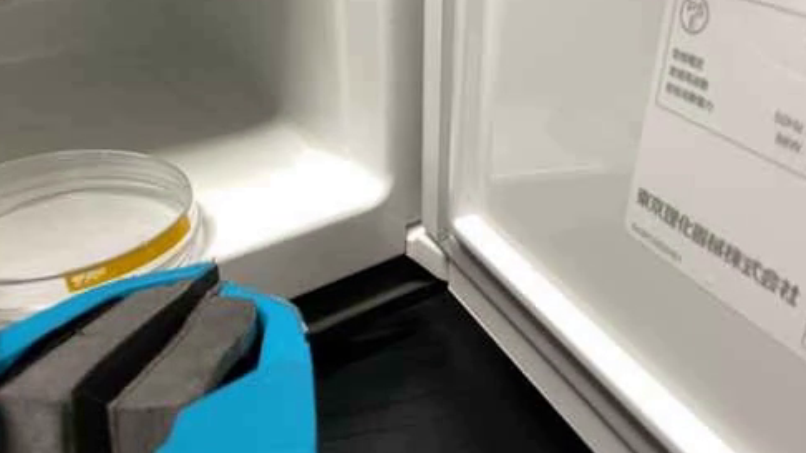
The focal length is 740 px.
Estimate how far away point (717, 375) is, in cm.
20.3
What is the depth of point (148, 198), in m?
0.331
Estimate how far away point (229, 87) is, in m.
0.451
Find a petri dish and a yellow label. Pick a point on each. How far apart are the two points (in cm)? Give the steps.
Petri dish: pixel (33, 231), depth ~ 31.1 cm
Yellow label: pixel (158, 244), depth ~ 27.0 cm
Difference in the image plane ~ 6.6 cm
Depth difference = 31.1 - 27.0 = 4.1 cm
Straight-line distance = sqrt(difference in the image plane**2 + depth difference**2) = sqrt(6.6**2 + 4.1**2) = 7.8 cm
